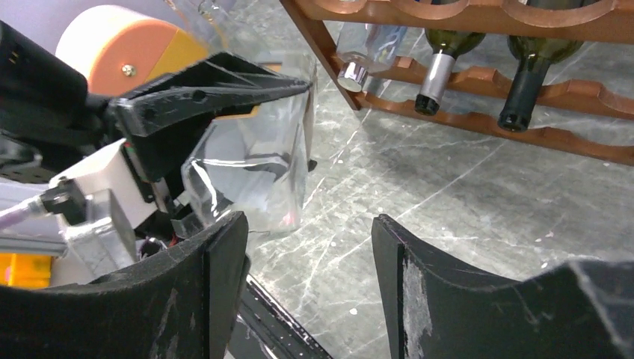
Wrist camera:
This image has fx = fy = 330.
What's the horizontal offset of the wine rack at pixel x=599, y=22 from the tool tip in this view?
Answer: 0.208 meters to the right
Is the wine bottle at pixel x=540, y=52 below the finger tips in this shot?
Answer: no
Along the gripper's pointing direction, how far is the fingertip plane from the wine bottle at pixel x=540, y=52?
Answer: about 0.233 meters
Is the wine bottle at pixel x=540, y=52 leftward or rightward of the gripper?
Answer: right
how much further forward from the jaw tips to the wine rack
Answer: about 0.157 meters
